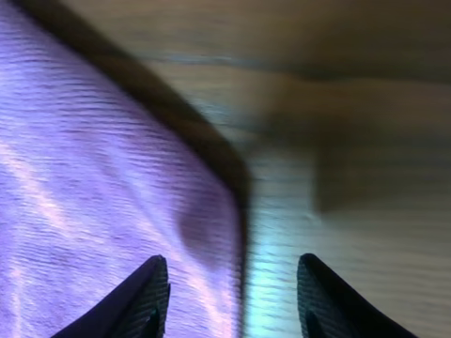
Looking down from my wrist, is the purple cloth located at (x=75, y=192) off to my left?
yes
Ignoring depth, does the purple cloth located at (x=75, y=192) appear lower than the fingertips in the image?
no
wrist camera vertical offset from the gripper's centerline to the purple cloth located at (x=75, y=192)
up: 0.7 centimetres
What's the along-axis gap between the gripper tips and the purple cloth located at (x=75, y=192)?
4.3 centimetres
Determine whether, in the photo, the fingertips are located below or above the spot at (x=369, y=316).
above
